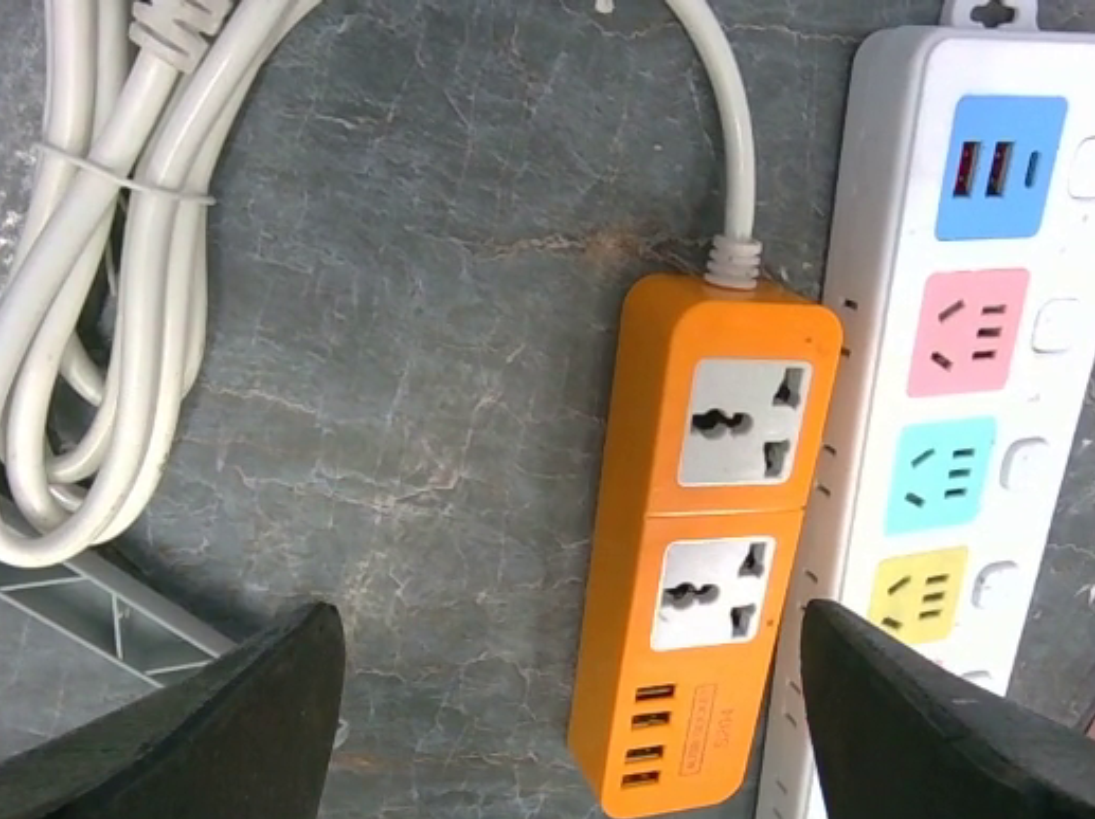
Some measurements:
(1) With y pointing up, when moving the mouse from the long white power strip seen at (998,117) to the orange plastic power strip seen at (725,350), is the vertical offset negative or positive?
Solution: negative
(2) Placing a thin print of this photo face down on a lightbox and looking down through the paper, which side would the orange plastic power strip seen at (725,350) appear on: right or left?
Solution: left
(3) In a y-up frame laid over the photo, is the y component of the offset vector from the orange plastic power strip seen at (725,350) toward the long white power strip seen at (998,117) positive or negative?
Solution: positive
(4) If the arm must approach the long white power strip seen at (998,117) from the side without crossing over the orange plastic power strip seen at (725,350) in the image, should it come from the left or right?
Solution: right
